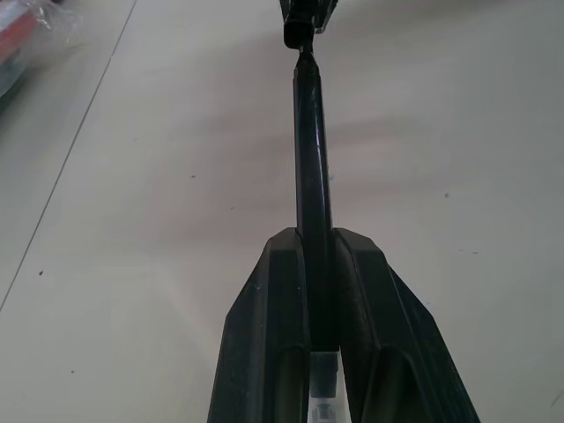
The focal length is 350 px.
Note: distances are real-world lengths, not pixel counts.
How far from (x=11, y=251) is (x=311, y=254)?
0.253 metres

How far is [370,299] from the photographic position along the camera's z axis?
6.4cm

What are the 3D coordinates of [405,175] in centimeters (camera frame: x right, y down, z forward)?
(6.6, -2.0, 18.4)

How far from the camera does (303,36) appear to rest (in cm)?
11.7

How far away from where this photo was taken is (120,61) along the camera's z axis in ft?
1.082

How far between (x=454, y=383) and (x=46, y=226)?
27.8cm

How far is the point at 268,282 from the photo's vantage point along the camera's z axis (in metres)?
0.069

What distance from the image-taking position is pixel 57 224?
0.811 feet

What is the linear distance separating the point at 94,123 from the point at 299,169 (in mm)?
261

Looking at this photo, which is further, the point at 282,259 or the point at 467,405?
the point at 282,259

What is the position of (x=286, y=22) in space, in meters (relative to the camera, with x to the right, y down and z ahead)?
(0.002, -0.065, 0.118)

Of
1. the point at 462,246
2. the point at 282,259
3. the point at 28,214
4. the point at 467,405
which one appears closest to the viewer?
the point at 467,405

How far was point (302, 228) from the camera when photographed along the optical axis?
9.2cm

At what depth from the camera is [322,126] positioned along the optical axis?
104 millimetres

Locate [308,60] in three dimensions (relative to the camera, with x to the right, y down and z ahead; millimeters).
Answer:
(9, -50, 113)

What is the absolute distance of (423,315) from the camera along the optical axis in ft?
0.218

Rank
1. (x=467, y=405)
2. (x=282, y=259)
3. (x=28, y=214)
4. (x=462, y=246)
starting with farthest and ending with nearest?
(x=28, y=214) → (x=462, y=246) → (x=282, y=259) → (x=467, y=405)

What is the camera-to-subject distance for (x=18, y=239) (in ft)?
0.810

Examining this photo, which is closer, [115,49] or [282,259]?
[282,259]

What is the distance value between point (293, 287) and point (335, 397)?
3.6cm

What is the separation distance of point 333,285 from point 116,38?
37.4 centimetres

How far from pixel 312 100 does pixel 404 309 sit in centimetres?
6.9
